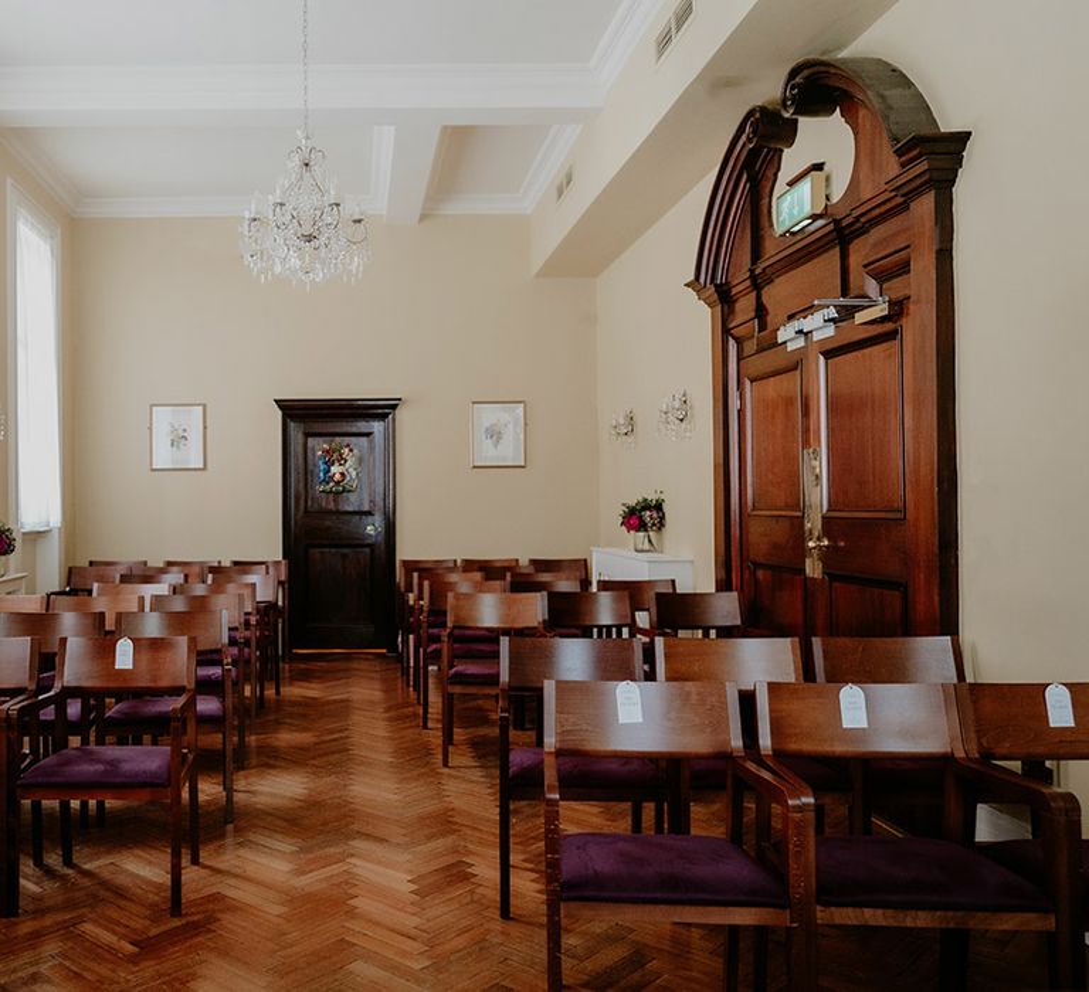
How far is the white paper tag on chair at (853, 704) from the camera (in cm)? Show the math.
Edge pixels: (850, 683), (854, 729)
Physical size ~ 12.3 cm
Size in the image = sqrt((854 - 850)**2 + (729 - 683)**2) = 46 px
Focal length ~ 1020 px
Distance from the camera = focal length * physical size / size in the image = 1020 * 12.3 / 46 = 272.7 cm
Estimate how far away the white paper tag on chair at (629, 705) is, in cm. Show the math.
Edge pixels: (626, 681), (631, 724)
Physical size ~ 11.7 cm
Size in the image = sqrt((631 - 626)**2 + (724 - 681)**2) = 43 px
Distance from the camera = focal length * physical size / size in the image = 1020 * 11.7 / 43 = 277.5 cm
